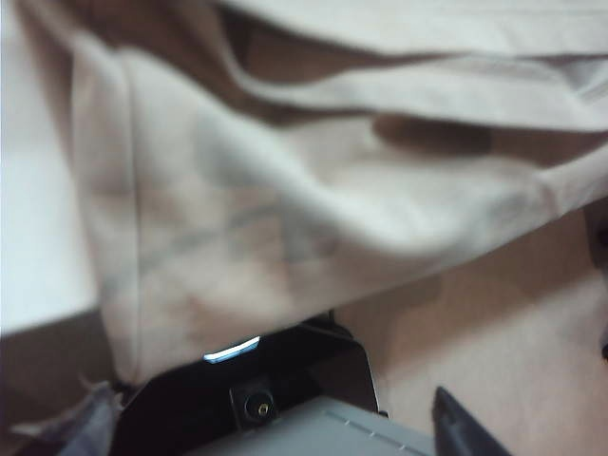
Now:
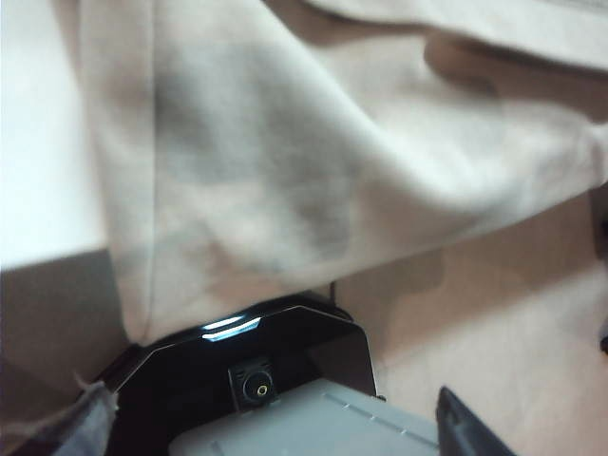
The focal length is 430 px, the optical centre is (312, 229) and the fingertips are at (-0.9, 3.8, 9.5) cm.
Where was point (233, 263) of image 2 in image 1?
[211, 313]
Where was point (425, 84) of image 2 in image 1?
[375, 152]
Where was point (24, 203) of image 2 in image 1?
[26, 277]
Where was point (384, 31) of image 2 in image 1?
[335, 115]
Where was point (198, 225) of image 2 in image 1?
[177, 285]
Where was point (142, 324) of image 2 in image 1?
[132, 370]
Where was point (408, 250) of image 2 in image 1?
[370, 290]
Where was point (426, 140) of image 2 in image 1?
[380, 196]
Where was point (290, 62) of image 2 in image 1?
[250, 151]
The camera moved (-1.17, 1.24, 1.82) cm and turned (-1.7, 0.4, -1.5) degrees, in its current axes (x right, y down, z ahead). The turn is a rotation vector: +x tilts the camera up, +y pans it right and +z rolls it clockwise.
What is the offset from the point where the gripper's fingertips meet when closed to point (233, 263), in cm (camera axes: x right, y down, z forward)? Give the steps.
Same point in image 1: (211, 313)
Lens distortion: small
Corrected for the turn = (211, 313) rotated by (1.7, -0.4, 1.5) degrees = (206, 297)
Shift in y = 297 - 263 = 34 px
Pixels from centre = 297 - 229 = 68 px
Depth = (focal length * move down - pixels from centre * move ahead) / shift = (430 * 1.24 - 68 * 1.82) / 34 = (533.2 - 123.76) / 34 = 409.44 / 34 = 12.0 cm
Right of the camera = (x - centre x) * depth / focal length = (233 - 312) * 12.0 / 430 = -2.2 cm
Down from the camera = (y - centre y) * depth / focal length = (263 - 229) * 12.0 / 430 = 0.9 cm
From the fingertips = (right, down, depth) - fingertips = (-2.2, 0.9, 12.0) - (-0.9, 3.8, 9.5) = (-1.3, -2.9, 2.5) cm
Would the fingertips close on that exact spot? no
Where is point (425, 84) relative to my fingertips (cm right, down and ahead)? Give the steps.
Same point in image 1: (375, 152)
Lens distortion: small
Corrected for the turn = (375, 152) rotated by (1.7, -0.4, 1.5) degrees = (374, 140)
Shift in y = 140 - 84 = 56 px
Pixels from centre = 140 - 229 = -89 px
Depth = (focal length * move down - pixels from centre * move ahead) / shift = (430 * 1.24 - (-89) * 1.82) / 56 = (533.2 - (-161.98)) / 56 = 695.18 / 56 = 12.4 cm
Right of the camera = (x - centre x) * depth / focal length = (425 - 312) * 12.4 / 430 = 3.3 cm
Down from the camera = (y - centre y) * depth / focal length = (84 - 229) * 12.4 / 430 = -4.2 cm
From the fingertips = (right, down, depth) - fingertips = (3.3, -4.2, 12.4) - (-0.9, 3.8, 9.5) = (4.2, -8.0, 2.9) cm
Would the fingertips close on that exact spot? no
